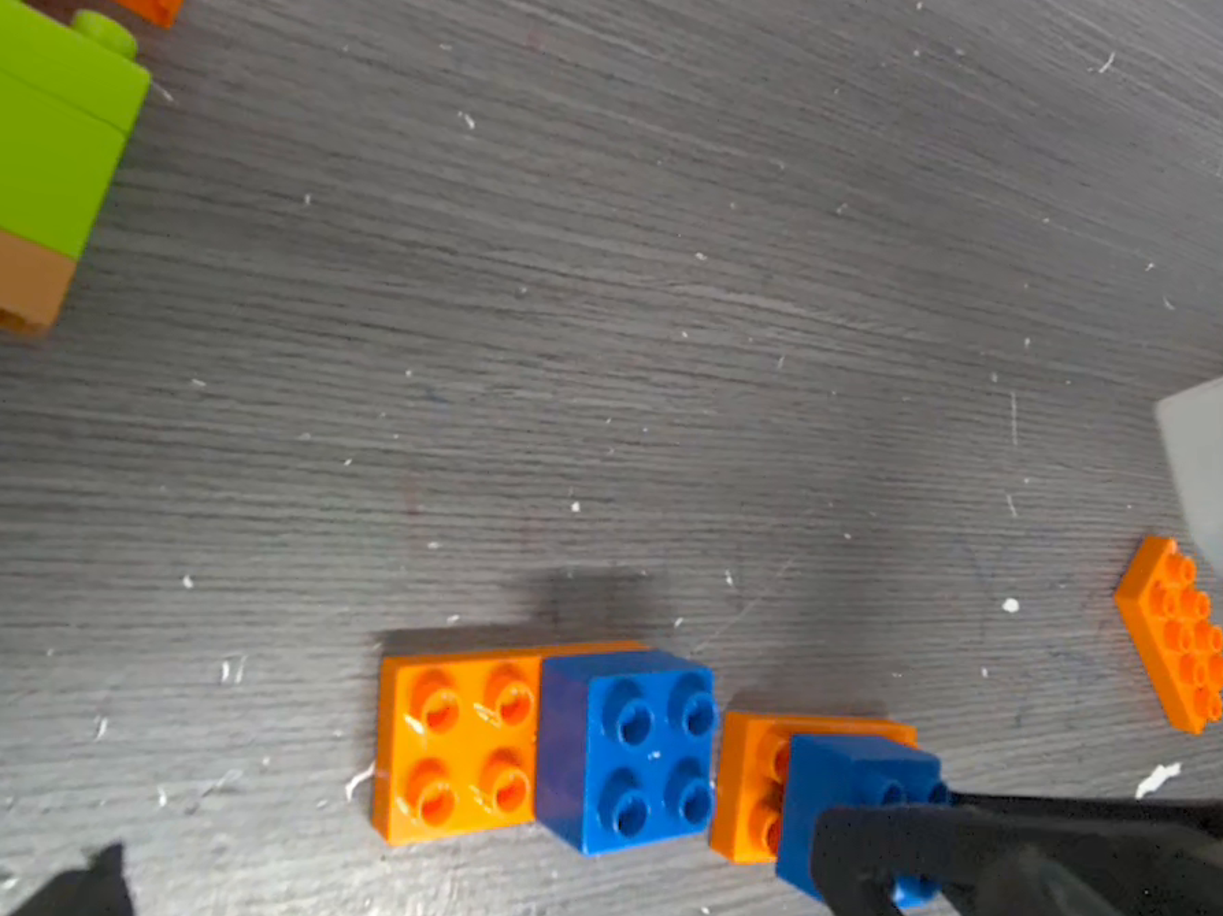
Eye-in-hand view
Question: Moving sideways, through which edge could the orange brick at column 1159, row 592 leave the frame only after the longer trip: right or left? Return JSON.
Answer: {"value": "left"}

Question: On the horizontal interval spanning the centers of the blue brick at column 629, row 705 and the orange brick at column 1159, row 592, which end, left or right, is the blue brick at column 629, row 705 at? Return JSON.
Answer: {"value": "left"}

